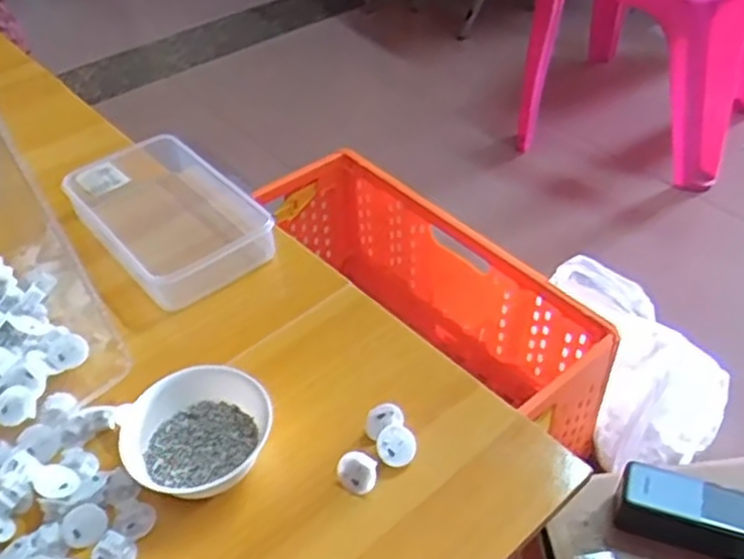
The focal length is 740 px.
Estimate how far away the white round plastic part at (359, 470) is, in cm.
60.2
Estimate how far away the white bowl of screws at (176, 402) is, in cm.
61.5
